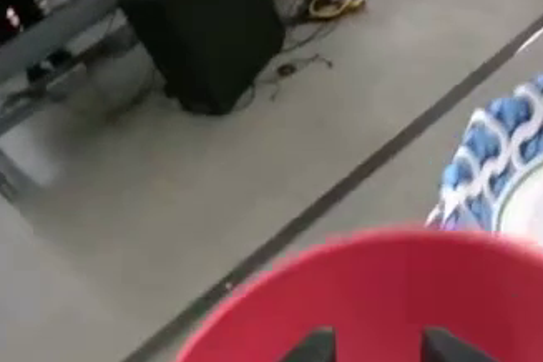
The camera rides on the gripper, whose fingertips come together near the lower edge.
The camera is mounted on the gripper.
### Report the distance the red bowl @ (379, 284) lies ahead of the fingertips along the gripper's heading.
About 3.1 inches.

